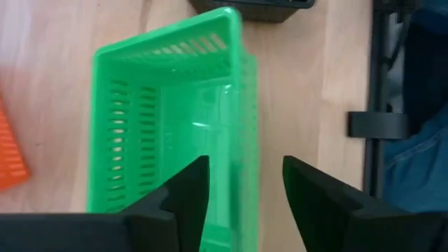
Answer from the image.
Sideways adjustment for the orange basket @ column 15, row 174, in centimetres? 20.1 centimetres to the left.
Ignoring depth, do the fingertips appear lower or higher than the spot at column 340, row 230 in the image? Higher.
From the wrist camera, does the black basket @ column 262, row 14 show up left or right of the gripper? Right.
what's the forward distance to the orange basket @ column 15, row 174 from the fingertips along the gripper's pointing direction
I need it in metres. 0.079 metres.
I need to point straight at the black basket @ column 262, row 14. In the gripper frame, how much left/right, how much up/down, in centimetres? 2.2 centimetres to the right and 8.2 centimetres up.
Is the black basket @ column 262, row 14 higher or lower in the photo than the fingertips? Higher.
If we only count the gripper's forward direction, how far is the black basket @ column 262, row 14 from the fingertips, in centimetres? 12.6 centimetres.
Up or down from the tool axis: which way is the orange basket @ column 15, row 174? Down.
